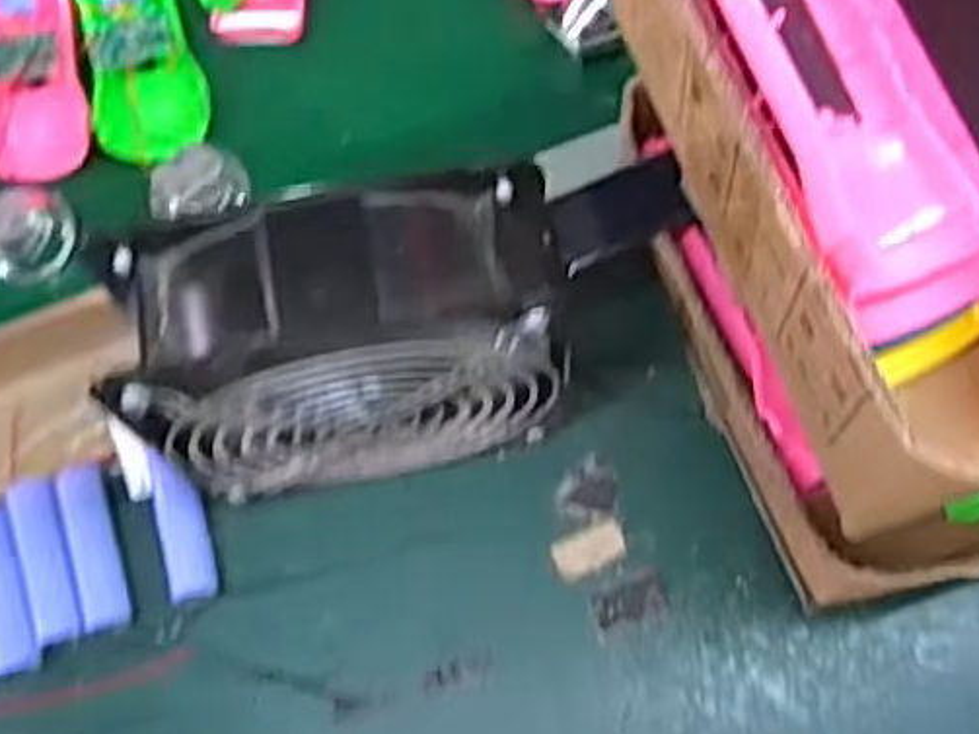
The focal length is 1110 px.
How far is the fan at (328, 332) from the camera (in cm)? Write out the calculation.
Opposite edges: (90, 392), (561, 314)
True span: about 17.4 cm
Span in pixels = sqrt((561 - 90)^2 + (392 - 314)^2) = 477 px
Depth = focal length * true span / span in pixels = 1110 * 17.4 / 477 = 40.5 cm
